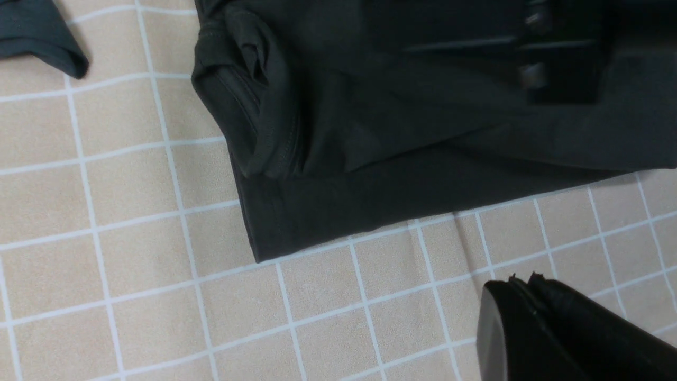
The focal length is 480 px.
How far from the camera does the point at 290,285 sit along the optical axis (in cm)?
28.5

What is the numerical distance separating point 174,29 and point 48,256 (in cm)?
14.5

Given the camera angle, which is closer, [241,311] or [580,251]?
[241,311]

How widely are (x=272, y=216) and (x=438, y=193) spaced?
0.111m

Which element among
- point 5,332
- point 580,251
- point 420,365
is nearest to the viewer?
point 5,332

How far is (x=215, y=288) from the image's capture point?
0.896 ft

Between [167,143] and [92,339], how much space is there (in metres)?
0.112

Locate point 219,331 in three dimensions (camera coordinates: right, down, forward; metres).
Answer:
(-0.068, 0.077, 0.271)

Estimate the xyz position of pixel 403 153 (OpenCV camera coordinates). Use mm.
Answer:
(41, -28, 310)

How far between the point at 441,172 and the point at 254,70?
0.137 metres

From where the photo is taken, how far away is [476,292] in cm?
31.7

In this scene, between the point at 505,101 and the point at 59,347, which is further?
the point at 505,101

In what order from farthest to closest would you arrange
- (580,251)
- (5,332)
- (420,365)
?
1. (580,251)
2. (420,365)
3. (5,332)

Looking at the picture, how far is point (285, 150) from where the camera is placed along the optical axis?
10.79 inches

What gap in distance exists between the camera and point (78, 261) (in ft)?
0.839

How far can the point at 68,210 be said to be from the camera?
25.7 centimetres

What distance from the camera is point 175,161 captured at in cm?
27.5

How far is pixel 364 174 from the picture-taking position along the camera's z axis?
303mm

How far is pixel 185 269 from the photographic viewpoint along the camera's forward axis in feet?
0.885

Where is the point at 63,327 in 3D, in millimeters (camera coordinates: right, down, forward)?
(-145, 69, 251)

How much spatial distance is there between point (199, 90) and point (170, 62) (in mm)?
29

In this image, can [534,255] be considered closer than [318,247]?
No

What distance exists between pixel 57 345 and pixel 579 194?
0.344 metres
